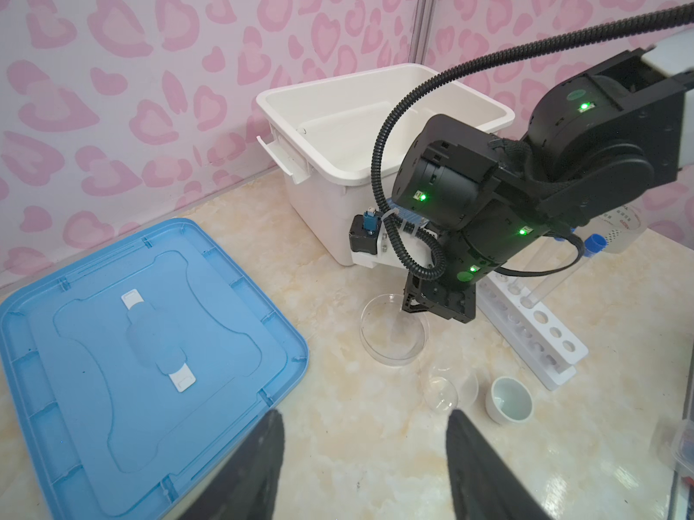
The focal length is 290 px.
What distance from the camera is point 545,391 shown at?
34.2 cm

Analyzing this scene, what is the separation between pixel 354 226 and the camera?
0.305 m

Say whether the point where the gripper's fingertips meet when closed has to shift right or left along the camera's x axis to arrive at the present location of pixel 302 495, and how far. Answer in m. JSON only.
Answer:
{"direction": "left", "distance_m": 0.045}

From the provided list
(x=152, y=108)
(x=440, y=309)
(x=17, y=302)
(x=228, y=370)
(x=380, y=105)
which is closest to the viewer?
(x=440, y=309)

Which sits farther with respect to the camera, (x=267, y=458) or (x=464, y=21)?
(x=464, y=21)

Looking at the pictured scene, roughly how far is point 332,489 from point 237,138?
1.759 ft

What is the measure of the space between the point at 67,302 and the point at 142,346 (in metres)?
0.130

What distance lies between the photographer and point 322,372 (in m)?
0.351

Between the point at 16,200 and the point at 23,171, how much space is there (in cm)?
3.9

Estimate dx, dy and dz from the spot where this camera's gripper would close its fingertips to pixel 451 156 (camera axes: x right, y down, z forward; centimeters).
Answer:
(6.9, -11.8, 10.4)

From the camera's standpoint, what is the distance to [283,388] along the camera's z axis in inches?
13.17

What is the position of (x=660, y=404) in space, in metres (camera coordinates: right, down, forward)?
(0.384, 0.164, 0.335)

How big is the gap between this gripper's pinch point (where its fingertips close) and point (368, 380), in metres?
0.267

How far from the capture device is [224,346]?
0.362 metres

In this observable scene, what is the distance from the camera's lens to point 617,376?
1.164 feet

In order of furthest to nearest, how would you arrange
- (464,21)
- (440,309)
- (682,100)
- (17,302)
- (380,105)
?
(464,21) → (380,105) → (17,302) → (440,309) → (682,100)

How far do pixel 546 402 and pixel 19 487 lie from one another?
0.539 meters

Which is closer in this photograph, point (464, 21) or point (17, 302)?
point (17, 302)

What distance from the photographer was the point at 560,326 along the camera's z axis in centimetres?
34.0

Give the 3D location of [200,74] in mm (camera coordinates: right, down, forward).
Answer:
(-225, -270, 463)

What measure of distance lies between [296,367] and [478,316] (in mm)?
256

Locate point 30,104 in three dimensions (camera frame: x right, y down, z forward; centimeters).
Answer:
(-37.1, -17.2, 36.1)

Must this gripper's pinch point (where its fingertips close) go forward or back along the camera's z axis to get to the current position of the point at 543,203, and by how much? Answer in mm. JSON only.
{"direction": "forward", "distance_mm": 86}

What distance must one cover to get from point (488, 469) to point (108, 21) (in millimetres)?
544

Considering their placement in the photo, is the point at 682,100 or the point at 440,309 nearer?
the point at 682,100

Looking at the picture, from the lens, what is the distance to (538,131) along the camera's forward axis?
190 millimetres

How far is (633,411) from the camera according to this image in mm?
330
